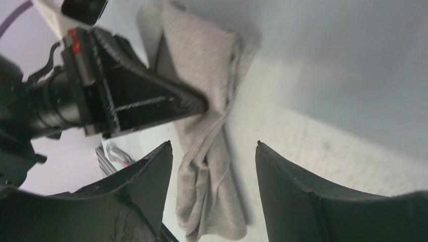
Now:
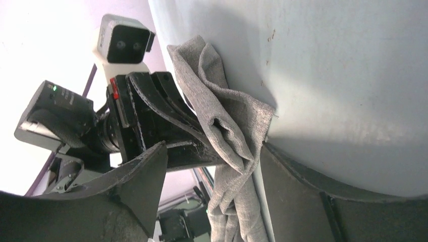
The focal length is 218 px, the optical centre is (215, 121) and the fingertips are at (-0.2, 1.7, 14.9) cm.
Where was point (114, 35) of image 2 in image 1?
out of view
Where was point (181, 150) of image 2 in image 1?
[154, 107]
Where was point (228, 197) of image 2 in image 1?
[205, 148]
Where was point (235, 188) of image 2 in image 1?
[211, 138]
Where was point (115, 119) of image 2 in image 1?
[73, 76]
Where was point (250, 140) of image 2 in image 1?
[232, 81]
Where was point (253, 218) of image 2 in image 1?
[226, 164]
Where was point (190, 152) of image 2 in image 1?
[165, 108]
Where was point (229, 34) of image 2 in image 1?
out of view
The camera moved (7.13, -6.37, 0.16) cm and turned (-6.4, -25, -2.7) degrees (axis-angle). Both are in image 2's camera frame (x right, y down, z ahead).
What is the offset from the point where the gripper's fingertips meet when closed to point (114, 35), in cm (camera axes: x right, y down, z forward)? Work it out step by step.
In image 1: out of view, so can't triangulate
Estimated depth ≈ 20.6 cm
Right of the camera = (x − centre x) × depth / focal length = (114 − 215) × 20.6 / 218 = -9.5 cm
Down from the camera = (y − centre y) × depth / focal length = (35 − 121) × 20.6 / 218 = -8.1 cm
From the fingertips = (right, down, depth) − fingertips = (-9.5, -8.1, 20.6) − (-0.2, 1.7, 14.9) = (-9.3, -9.8, 5.7) cm
Between the fingers? no
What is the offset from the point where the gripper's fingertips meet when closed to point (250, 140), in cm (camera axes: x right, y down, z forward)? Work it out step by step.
In image 1: (232, 81)
Lens distortion: small
Without the rotation = (232, 81) rotated by (6.4, 25, 2.7) degrees = (344, 50)
Shift in x = 344 − 250 = 94 px
Pixels from centre = 344 − 215 = 129 px
Depth = (focal length × move right − pixels from centre × move ahead) / shift = (218 × 7.13 − 129 × 0.16) / 94 = (1554.34 − 20.64) / 94 = 1533.7 / 94 = 16.3 cm
Right of the camera = (x − centre x) × depth / focal length = (250 − 215) × 16.3 / 218 = 2.6 cm
Down from the camera = (y − centre y) × depth / focal length = (140 − 121) × 16.3 / 218 = 1.4 cm
From the fingertips = (right, down, depth) − fingertips = (2.6, 1.4, 16.3) − (-0.2, 1.7, 14.9) = (2.8, -0.3, 1.4) cm
Between the fingers? maybe
